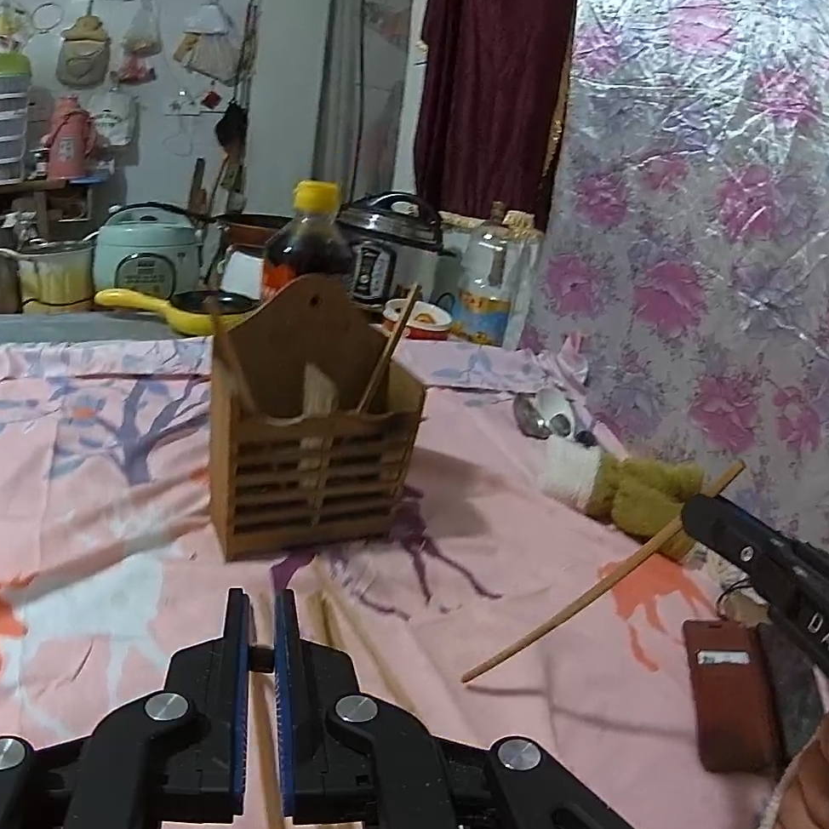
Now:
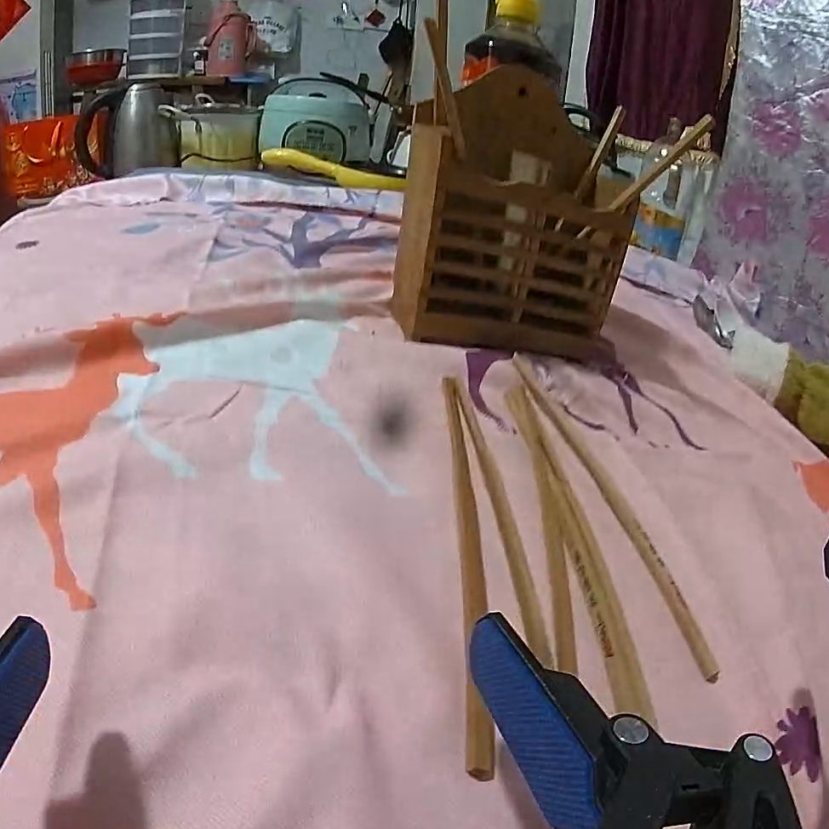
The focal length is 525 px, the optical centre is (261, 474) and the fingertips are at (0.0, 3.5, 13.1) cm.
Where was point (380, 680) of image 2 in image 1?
out of view
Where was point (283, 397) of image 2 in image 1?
[124, 648]
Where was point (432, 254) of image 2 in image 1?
[233, 491]
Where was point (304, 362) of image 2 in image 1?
[137, 604]
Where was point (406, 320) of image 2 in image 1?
[221, 532]
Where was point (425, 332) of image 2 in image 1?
[236, 548]
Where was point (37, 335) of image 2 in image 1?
out of view
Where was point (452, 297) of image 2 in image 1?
[256, 520]
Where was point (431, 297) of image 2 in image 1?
[237, 524]
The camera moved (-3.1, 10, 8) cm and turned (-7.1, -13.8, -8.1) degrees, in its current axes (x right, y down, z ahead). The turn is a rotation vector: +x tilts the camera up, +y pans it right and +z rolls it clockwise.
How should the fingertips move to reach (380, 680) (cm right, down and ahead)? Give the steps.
Match in image 1: out of view, so can't triangulate
Depth ≈ 14.5 cm
Right of the camera ≈ 3.5 cm
Down from the camera ≈ 6.1 cm
Offset = (right, down, depth) - fingertips = (3.5, 6.1, 14.5) - (0.0, 3.5, 13.1) = (3.5, 2.6, 1.4) cm
Would the fingertips close on that exact spot? no
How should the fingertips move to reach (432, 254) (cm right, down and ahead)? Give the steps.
Match in image 1: (233, 491)
Lens distortion: too large to triangulate
Depth ≈ 27.6 cm
Right of the camera ≈ 10.0 cm
Down from the camera ≈ -12.9 cm
Offset = (right, down, depth) - fingertips = (10.0, -12.9, 27.6) - (0.0, 3.5, 13.1) = (10.0, -16.4, 14.5) cm
Would the fingertips close on that exact spot? no
